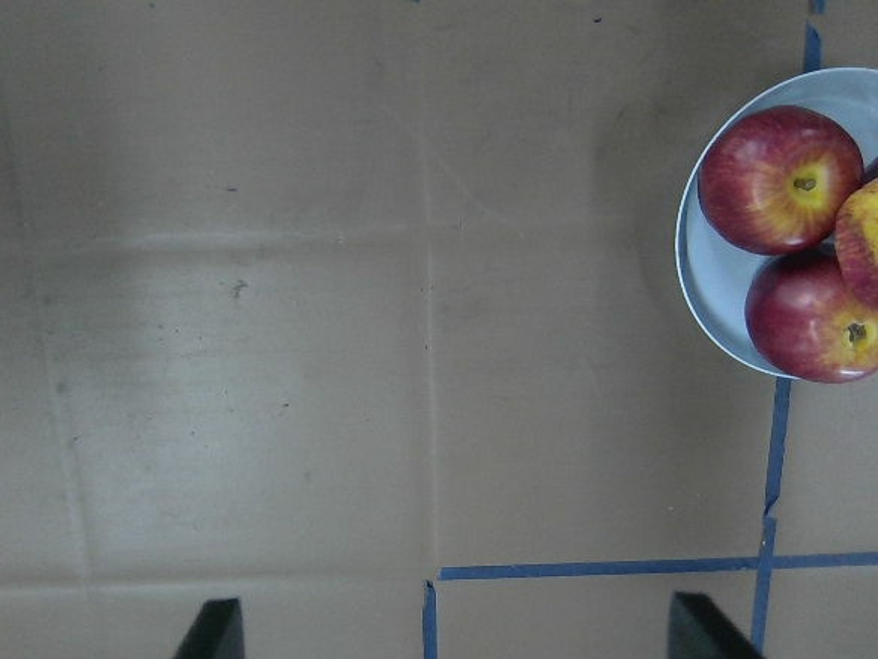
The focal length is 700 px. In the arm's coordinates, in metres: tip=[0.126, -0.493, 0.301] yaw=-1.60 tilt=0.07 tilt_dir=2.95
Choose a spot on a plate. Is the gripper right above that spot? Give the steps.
Plate: pixel (701, 288)
Going straight down, the gripper lands at: (423, 368)
Error right in the image ≈ 0.175 m
Error up in the image ≈ 0.049 m
Image right, in the arm's axes = (cos(yaw), sin(yaw)) = (cos(-1.60), sin(-1.60)) = (-0.029, -1.000)
Image up, in the arm's axes = (-sin(yaw), cos(yaw)) = (1.000, -0.029)
Move = error right × image right + error up × image up = 0.175 × (-0.029, -1.000) + 0.049 × (1.000, -0.029) = (0.044, -0.176) m
Goal = tip + move = (0.126, -0.493) + (0.044, -0.176) = (0.170, -0.669) m
Distance to move = √(0.044² + (-0.176)²) = 0.181 m
Lined up (within 0.02 m)? 0.181 ≥ 0.02, so no
